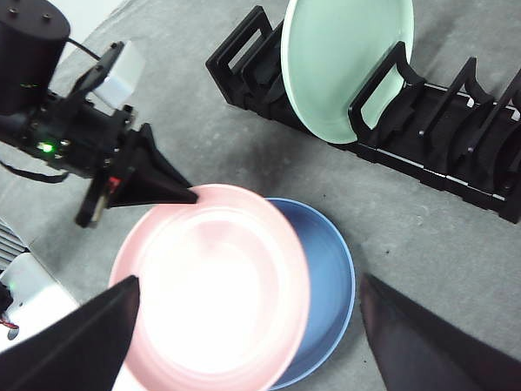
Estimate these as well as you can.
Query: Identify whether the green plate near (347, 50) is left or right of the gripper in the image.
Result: right
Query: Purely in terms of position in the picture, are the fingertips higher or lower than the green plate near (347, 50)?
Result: lower
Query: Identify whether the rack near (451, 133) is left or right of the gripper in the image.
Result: right
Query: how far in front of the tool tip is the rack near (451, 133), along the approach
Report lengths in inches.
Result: ~11.9 in
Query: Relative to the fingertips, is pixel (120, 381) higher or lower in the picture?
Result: lower
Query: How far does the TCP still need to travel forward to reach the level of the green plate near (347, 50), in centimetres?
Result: ~35.6 cm
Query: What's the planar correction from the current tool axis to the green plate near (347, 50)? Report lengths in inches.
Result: right: 4.2 in, then up: 2.4 in
